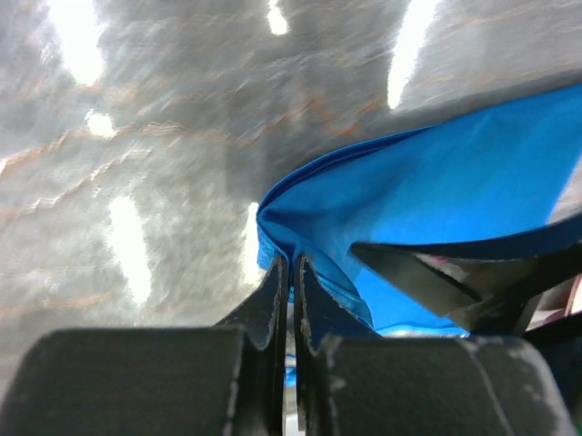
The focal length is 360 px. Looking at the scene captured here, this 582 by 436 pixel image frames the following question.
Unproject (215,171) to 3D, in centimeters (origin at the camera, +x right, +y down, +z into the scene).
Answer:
(-3.8, -2.3, 17.0)

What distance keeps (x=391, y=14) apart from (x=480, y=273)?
114 millimetres

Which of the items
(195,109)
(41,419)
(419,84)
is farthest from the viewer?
(419,84)

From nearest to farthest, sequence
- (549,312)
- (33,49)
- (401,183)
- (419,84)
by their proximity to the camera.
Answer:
(33,49), (419,84), (401,183), (549,312)

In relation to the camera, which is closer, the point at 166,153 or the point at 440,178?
the point at 166,153

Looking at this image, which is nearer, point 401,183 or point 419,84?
point 419,84

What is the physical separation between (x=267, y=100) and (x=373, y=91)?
1.92 inches

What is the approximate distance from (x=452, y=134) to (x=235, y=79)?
119 millimetres

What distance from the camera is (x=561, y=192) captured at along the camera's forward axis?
0.247 meters

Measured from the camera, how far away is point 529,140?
20.8 centimetres

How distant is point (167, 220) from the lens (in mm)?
183

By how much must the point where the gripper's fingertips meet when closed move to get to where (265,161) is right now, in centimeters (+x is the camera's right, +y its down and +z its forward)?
(-1.3, -4.7, 2.4)

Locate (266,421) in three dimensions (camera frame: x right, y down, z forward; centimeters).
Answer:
(-0.5, 3.5, 6.1)

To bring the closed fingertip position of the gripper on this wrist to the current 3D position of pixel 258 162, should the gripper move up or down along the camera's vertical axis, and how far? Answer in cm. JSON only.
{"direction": "up", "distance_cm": 4.6}

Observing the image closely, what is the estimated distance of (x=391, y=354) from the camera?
3.3 centimetres

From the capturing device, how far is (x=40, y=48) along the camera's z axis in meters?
0.116

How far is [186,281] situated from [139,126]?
0.110 m

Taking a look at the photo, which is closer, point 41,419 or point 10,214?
point 41,419

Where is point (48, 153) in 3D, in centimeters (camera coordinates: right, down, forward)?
(-10.0, -2.7, 14.2)

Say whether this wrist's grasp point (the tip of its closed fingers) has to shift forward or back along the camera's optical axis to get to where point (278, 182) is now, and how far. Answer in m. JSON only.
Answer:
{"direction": "forward", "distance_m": 0.032}

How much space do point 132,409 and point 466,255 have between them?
0.156m

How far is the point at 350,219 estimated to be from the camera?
213 mm

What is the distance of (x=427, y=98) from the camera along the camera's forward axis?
0.172 m

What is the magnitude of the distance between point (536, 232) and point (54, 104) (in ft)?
0.637

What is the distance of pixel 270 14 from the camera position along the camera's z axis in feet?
0.417

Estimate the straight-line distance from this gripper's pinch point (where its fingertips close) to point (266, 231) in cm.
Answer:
2.9

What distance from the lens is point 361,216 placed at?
21.5 cm
